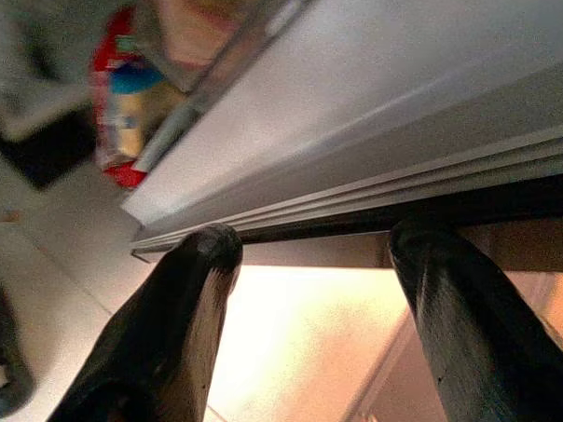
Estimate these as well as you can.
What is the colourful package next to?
The red, blue and yellow package is next to the far end of the pale grey panel.
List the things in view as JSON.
["two dark gripper fingers", "pale grey panel with a dark edge strip", "tiled floor", "red, blue and yellow package"]
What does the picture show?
A tilted, blurry close-up of two dark gripper fingers at the edge of a pale grey panel, with a tiled floor below and a colourful package in the background.
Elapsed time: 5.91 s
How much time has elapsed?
The elapsed time is 5.91 s.
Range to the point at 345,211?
Approximately 13.4 centimeters.
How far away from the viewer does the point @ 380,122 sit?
Approximately 13.6 centimeters.
